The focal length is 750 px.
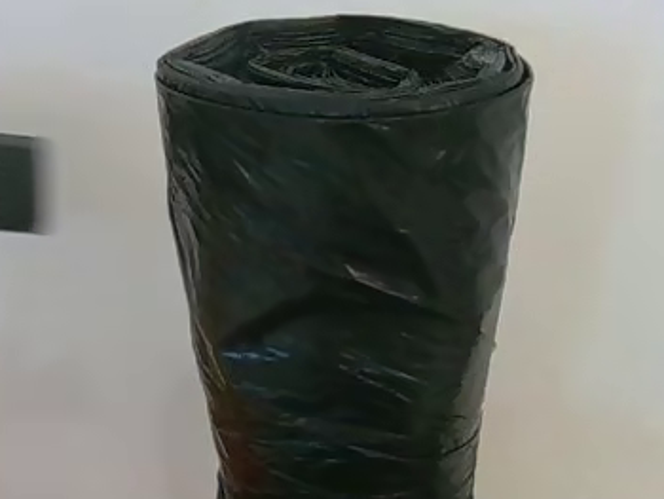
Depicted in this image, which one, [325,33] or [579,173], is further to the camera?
[579,173]

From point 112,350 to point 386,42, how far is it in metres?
0.191

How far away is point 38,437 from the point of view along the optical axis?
0.298 m

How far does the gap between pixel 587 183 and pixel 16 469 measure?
254mm

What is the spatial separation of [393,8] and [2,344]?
19.6 centimetres

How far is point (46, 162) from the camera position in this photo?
0.256 meters

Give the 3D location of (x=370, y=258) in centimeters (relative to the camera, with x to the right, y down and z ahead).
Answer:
(0.4, 0.1, 8.6)

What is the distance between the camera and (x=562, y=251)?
0.207 m

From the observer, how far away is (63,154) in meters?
0.254

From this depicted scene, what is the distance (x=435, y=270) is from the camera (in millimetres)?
89

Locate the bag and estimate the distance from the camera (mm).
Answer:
(348,295), 88 mm

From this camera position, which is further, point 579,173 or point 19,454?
point 19,454

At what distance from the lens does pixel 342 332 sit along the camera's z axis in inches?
3.57

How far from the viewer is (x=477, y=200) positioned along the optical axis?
0.089 metres

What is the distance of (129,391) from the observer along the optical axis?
276 millimetres

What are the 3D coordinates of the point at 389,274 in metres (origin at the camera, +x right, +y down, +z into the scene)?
(0.007, 0.003, 0.088)

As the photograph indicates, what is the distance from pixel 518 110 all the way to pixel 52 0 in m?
0.197

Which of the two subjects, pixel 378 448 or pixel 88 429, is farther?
pixel 88 429
